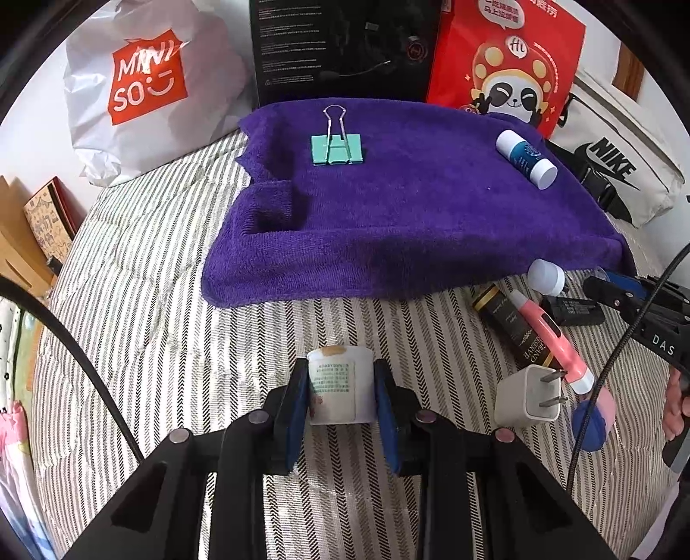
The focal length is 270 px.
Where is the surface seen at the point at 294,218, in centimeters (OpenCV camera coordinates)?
(-2.9, -5.1, 16.2)

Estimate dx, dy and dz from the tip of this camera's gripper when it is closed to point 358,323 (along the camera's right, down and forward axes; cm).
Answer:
(1.0, -2.2, 0.7)

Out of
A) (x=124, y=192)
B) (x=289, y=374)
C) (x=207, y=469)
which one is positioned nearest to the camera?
(x=207, y=469)

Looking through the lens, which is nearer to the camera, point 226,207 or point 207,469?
point 207,469

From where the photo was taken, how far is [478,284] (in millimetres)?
150

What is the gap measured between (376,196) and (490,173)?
0.14 metres

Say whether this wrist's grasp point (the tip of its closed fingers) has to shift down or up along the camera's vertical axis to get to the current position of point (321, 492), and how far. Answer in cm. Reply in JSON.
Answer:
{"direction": "down", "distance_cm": 5.2}

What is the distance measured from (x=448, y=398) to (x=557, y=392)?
0.195 feet

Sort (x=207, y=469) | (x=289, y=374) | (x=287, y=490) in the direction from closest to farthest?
(x=207, y=469)
(x=287, y=490)
(x=289, y=374)

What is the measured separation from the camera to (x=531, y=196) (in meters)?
0.20

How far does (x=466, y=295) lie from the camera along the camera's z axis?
0.483 feet

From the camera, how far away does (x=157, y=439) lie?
0.10 metres

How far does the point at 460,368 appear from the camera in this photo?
4.96 inches

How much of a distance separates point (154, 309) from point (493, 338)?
21.0cm

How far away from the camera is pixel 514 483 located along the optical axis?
0.04m

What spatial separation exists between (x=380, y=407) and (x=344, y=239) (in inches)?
2.91

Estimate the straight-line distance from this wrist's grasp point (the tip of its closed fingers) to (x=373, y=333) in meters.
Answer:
0.03

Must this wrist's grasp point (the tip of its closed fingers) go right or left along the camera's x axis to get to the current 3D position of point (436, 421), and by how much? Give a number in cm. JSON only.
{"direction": "right", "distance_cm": 3.1}

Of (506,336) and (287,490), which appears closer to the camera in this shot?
(287,490)

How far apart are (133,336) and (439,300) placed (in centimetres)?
19.1

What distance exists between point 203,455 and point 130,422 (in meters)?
0.09

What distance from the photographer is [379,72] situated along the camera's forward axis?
22.0cm

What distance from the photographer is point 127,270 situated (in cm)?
15.7

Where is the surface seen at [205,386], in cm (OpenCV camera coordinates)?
(-7.0, 4.5, 11.8)

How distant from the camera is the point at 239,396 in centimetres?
11.8

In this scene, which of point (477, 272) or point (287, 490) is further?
point (477, 272)

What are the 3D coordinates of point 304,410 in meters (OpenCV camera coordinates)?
(-0.014, 0.043, 0.094)
